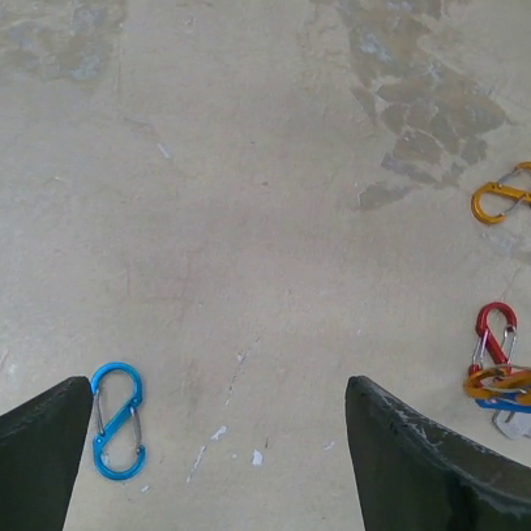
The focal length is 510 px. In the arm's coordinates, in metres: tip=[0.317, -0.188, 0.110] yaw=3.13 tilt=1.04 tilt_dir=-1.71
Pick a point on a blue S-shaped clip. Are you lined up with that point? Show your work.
Blue S-shaped clip: pixel (127, 412)
Spot straight below the gripper: (184, 394)
Offset right in the image ≈ -0.026 m
Offset up in the image ≈ -0.008 m
Image right, in the arm's axes = (cos(yaw), sin(yaw)) = (cos(3.13), sin(3.13)) = (-1.000, 0.012)
Image up, in the arm's axes = (-sin(yaw), cos(yaw)) = (-0.012, -1.000)
Move = offset right × image right + offset up × image up = -0.026 × (-1.000, 0.012) + (-0.008) × (-0.012, -1.000) = (0.026, 0.008) m
New position = tip + move = (0.317, -0.188) + (0.026, 0.008) = (0.343, -0.180) m
Distance to move = √(0.026² + 0.008²) = 0.027 m
Lined up (within 0.02 m)? 0.027 ≥ 0.02, so no
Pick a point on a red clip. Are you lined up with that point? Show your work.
Red clip: pixel (487, 343)
Spot straight below the gripper: (184, 394)
Offset right in the image ≈ 0.164 m
Offset up in the image ≈ 0.028 m
Image right, in the arm's axes = (cos(yaw), sin(yaw)) = (cos(3.13), sin(3.13)) = (-1.000, 0.012)
Image up, in the arm's axes = (-sin(yaw), cos(yaw)) = (-0.012, -1.000)
Move = offset right × image right + offset up × image up = 0.164 × (-1.000, 0.012) + 0.028 × (-0.012, -1.000) = (-0.164, -0.026) m
New position = tip + move = (0.317, -0.188) + (-0.164, -0.026) = (0.153, -0.214) m
Distance to move = √((-0.164)² + (-0.026)²) = 0.166 m
Lined up (within 0.02 m)? 0.166 ≥ 0.02, so no
